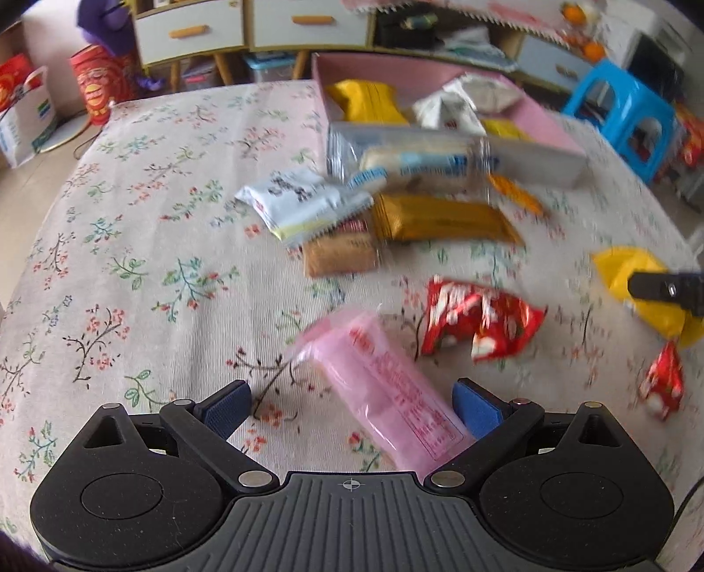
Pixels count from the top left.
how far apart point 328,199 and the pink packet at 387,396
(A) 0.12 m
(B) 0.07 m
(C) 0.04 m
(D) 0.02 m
(A)
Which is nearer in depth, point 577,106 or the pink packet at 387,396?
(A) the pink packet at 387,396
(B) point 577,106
(A)
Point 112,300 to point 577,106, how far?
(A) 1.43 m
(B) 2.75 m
(A)
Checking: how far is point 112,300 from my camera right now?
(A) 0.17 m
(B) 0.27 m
(A)
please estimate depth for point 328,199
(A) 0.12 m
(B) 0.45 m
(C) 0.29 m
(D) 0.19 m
(D)
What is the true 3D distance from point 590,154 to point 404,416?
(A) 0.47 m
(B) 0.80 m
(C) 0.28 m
(A)
